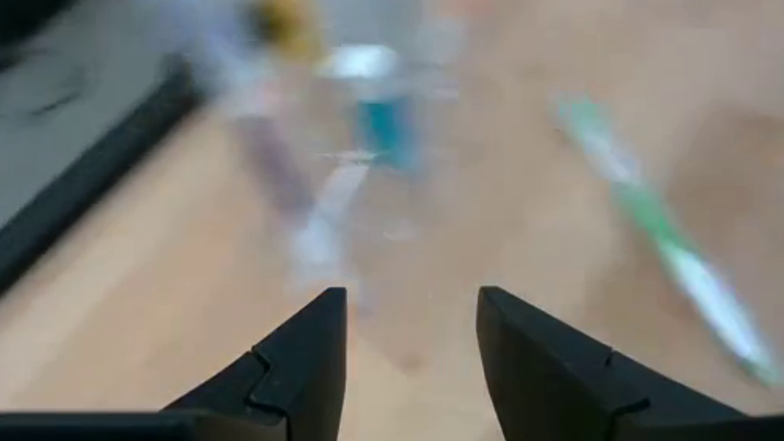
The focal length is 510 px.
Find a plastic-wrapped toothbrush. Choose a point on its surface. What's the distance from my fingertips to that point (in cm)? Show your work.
Where the fingertips would meet: pixel (409, 304), depth ~ 11.0 cm
Plastic-wrapped toothbrush: pixel (695, 273), depth ~ 25.6 cm
Ahead = object depth - fingertip depth = 25.6 - 11.0 = 14.6 cm
Right of the fingertips ~ 15.9 cm
Down from the fingertips ~ 1.1 cm
Distance = sqrt(ahead**2 + right**2 + down**2) = sqrt(14.6**2 + 15.9**2 + 1.1**2) = 21.6 cm
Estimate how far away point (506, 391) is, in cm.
8.9
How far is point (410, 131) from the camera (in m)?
0.345
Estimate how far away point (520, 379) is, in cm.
8.2
